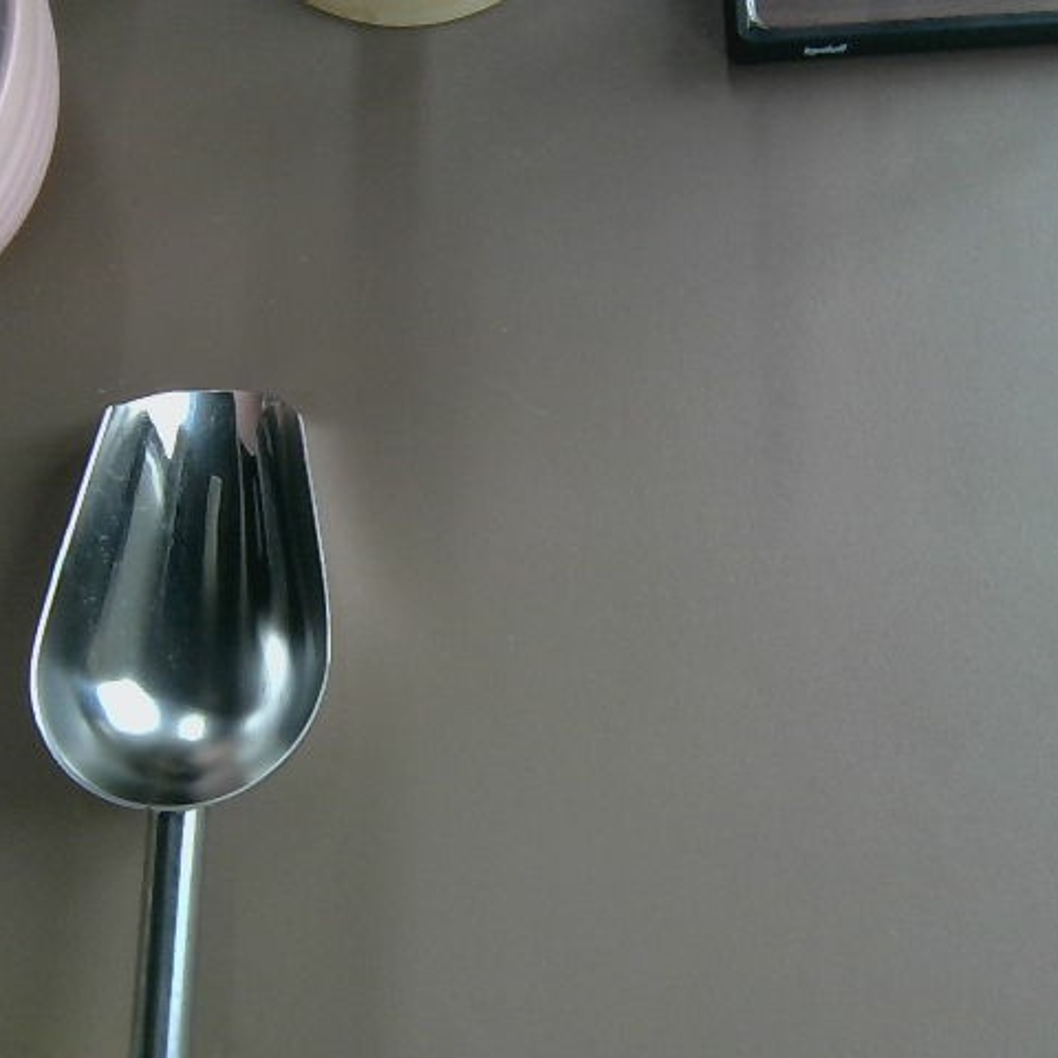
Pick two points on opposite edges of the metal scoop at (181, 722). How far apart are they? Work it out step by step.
Real size ≈ 9.1 cm
Endpoints: (28, 679), (291, 753)
Size in the image = √((291 - 28)² + (753 - 679)²) = 273 px
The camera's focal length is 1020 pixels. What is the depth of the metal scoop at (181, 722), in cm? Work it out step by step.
Distance from the camera = focal length · real size / size in the image = 1020 · 9.1 / 273 = 34.0 cm
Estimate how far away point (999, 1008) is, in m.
0.369
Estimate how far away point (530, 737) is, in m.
0.375
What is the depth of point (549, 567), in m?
0.379
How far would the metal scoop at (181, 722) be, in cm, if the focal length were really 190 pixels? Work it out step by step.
Distance from the camera = focal length · real size / size in the image = 190 · 9.1 / 273 = 6.3 cm
